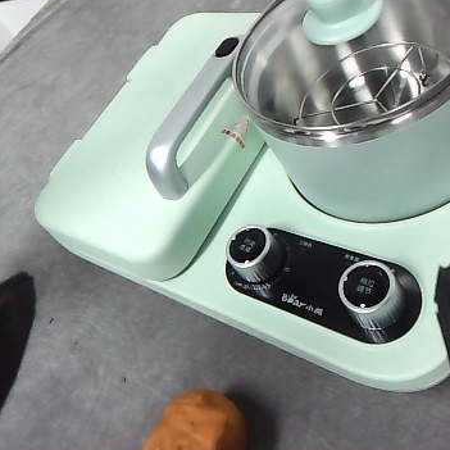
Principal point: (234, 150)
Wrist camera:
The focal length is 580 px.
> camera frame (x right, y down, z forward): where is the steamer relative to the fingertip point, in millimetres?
[81, -46, 178]
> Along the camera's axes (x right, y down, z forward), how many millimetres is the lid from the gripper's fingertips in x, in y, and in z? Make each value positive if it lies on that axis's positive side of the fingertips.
[75, -99, 229]
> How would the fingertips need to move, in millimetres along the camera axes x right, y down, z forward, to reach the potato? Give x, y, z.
[-24, 135, 220]
